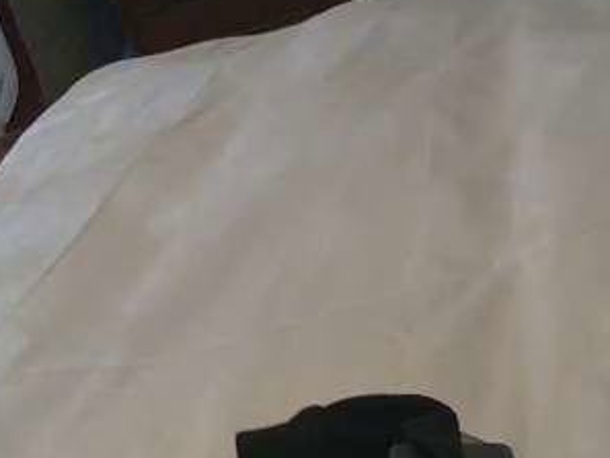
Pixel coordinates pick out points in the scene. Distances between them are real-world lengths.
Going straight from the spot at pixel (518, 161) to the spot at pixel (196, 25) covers 2391 mm.
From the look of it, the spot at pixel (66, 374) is 534 mm from the camera.
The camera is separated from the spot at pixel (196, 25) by 2796 mm.
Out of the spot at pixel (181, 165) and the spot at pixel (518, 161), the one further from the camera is the spot at pixel (181, 165).
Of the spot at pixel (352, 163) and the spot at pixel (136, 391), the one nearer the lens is the spot at pixel (136, 391).
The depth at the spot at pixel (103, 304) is 598 mm.
